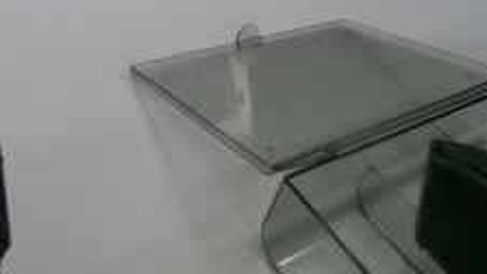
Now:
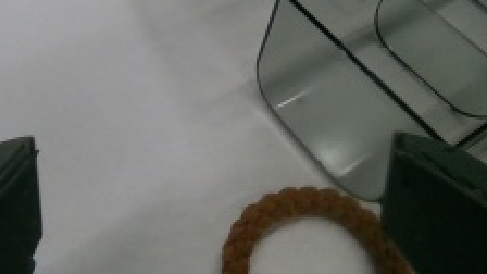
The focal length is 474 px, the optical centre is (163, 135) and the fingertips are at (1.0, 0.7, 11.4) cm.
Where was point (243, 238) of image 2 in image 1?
out of view
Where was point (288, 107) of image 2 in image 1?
[287, 265]
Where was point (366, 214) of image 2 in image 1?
out of view
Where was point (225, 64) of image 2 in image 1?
[236, 220]
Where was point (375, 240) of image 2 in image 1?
out of view
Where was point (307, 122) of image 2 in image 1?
out of view
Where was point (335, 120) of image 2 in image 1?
out of view
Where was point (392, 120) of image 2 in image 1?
out of view
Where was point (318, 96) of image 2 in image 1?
[310, 258]
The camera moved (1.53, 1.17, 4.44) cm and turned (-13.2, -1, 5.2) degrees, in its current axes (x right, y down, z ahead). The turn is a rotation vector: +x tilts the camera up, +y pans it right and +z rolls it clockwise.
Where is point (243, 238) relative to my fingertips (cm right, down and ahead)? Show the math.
Match in image 1: out of view, so can't triangulate
Estimated depth ≈ 13.3 cm
Right of the camera = (x - centre x) * depth / focal length = (243 - 163) * 13.3 / 474 = 2.2 cm
Down from the camera = (y - centre y) * depth / focal length = (238 - 135) * 13.3 / 474 = 2.9 cm
Offset = (right, down, depth) - fingertips = (2.2, 2.9, 13.3) - (1.0, 0.7, 11.4) = (1.2, 2.2, 1.9) cm
Is that point where the fingertips would close? no
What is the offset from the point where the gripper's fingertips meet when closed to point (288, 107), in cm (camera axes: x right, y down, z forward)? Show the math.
Match in image 1: (287, 265)
Lens distortion: small
Corrected for the turn = (287, 265) rotated by (13.2, 1, -5.2) degrees = (298, 142)
Shift in y = 142 - 107 = 35 px
Pixels from centre = 142 - 135 = 7 px
Depth = (focal length * move down - pixels from centre * move ahead) / shift = (474 * 1.17 - 7 * 4.44) / 35 = (554.58 - 31.08) / 35 = 523.5 / 35 = 15.0 cm
Right of the camera = (x - centre x) * depth / focal length = (288 - 163) * 15.0 / 474 = 4.0 cm
Down from the camera = (y - centre y) * depth / focal length = (107 - 135) * 15.0 / 474 = -0.9 cm
Offset = (right, down, depth) - fingertips = (4.0, -0.9, 15.0) - (1.0, 0.7, 11.4) = (3.0, -1.6, 3.6) cm
Is that point where the fingertips would close? no
